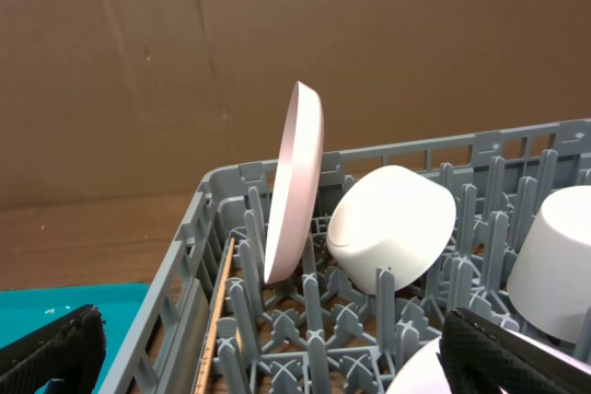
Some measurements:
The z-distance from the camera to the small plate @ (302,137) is 245 millimeters.
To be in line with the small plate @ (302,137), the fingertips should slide 20 millimeters right.
